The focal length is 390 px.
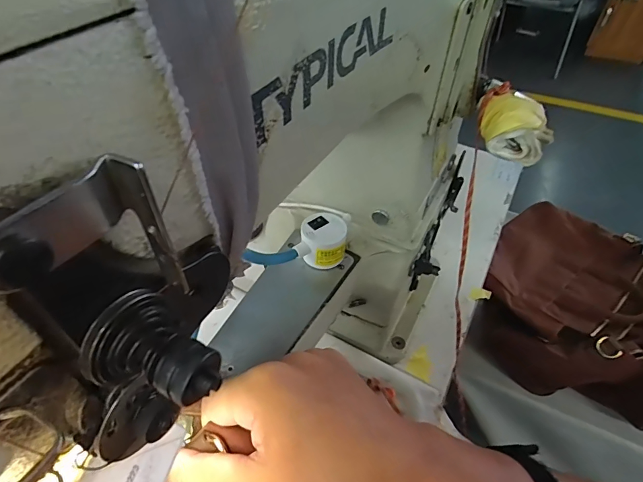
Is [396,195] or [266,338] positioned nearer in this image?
[266,338]

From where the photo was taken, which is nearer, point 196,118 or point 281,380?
point 196,118

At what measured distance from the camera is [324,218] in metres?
0.315

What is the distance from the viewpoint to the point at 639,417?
0.538 meters

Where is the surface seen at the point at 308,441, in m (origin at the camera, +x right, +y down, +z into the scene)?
(-0.006, 0.089, 0.173)

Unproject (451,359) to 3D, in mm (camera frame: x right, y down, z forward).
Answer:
(142, 130, 426)

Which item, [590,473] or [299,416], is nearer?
[299,416]

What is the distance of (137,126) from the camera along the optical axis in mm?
80

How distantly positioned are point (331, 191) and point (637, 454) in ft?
2.038

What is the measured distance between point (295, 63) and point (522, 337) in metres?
0.611

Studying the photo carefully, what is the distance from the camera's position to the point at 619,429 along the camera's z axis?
0.576 m

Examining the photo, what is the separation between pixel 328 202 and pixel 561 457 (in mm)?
642

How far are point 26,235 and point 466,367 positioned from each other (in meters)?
0.701

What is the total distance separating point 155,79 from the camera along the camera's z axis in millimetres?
81

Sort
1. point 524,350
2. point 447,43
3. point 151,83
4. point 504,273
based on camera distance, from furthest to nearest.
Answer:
point 504,273
point 524,350
point 447,43
point 151,83

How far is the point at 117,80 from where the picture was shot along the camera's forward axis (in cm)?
7.4

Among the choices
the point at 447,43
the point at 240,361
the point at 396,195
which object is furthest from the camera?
the point at 396,195

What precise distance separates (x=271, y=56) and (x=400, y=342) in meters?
0.380

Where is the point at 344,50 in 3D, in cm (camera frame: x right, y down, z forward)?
(0.9, -7.4, 15.1)

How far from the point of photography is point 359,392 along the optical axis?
204 millimetres

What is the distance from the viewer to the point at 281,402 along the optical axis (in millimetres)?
179

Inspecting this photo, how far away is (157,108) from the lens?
0.083 meters

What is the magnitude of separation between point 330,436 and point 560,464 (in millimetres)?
702
